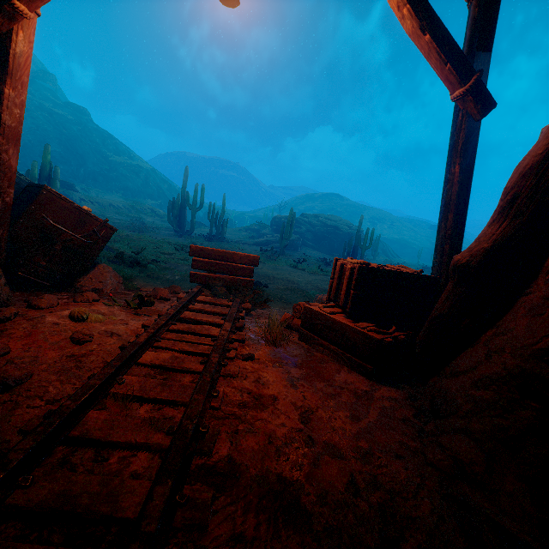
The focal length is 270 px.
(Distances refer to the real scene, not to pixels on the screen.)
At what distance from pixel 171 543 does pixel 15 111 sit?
4.28 meters

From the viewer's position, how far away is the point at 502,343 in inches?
82.6

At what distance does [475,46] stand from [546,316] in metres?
2.90

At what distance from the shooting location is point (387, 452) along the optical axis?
183 centimetres

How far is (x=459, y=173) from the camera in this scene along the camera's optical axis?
10.1 feet

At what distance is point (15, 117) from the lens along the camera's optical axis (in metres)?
3.07

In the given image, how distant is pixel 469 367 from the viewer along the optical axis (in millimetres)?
2307

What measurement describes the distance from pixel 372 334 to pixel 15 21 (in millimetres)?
4816

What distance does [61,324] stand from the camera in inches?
107

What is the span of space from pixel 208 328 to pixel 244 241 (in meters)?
22.1

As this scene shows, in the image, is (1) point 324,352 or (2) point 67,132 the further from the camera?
(2) point 67,132

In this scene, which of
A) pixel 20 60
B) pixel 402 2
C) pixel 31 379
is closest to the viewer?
pixel 31 379

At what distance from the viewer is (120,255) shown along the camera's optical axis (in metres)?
7.60

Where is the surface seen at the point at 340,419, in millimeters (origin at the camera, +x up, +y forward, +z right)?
(-1106, 2100, 502)

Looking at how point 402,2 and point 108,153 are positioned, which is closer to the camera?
point 402,2

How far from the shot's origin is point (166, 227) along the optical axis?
94.8ft

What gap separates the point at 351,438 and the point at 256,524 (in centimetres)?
89

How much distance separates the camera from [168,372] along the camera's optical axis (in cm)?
238

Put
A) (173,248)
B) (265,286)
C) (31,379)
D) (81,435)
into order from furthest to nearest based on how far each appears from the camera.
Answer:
(173,248) → (265,286) → (31,379) → (81,435)

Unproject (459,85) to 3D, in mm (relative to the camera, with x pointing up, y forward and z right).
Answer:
(1972, 2861, 1927)

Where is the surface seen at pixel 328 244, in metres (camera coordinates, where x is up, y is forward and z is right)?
(3.35, 31.11, 6.08)

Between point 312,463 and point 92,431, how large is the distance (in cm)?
132

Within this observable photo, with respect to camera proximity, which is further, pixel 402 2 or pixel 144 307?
pixel 144 307
